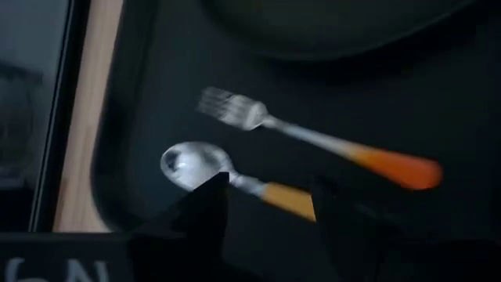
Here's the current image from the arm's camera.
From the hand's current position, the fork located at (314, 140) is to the right.
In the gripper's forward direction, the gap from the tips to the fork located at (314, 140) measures 2.8 inches.
